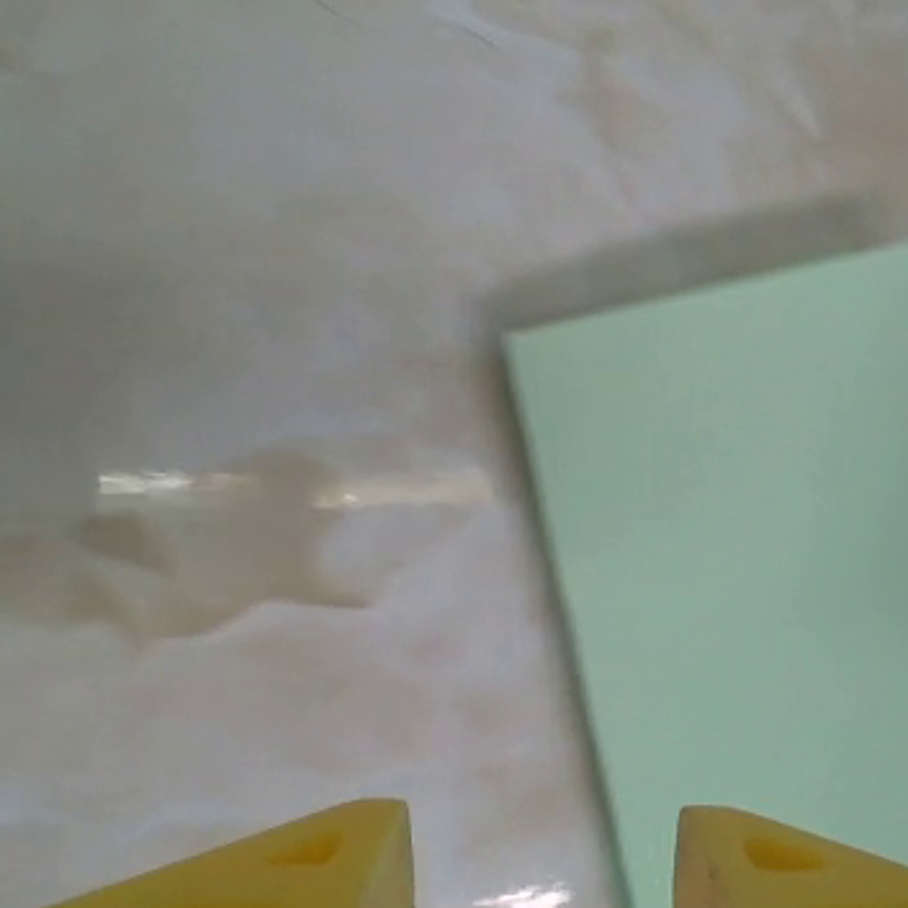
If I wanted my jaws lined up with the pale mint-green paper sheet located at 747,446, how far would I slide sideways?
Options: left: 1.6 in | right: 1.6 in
right: 1.6 in

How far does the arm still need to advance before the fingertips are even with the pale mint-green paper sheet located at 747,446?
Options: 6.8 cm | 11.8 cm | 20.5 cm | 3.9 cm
11.8 cm

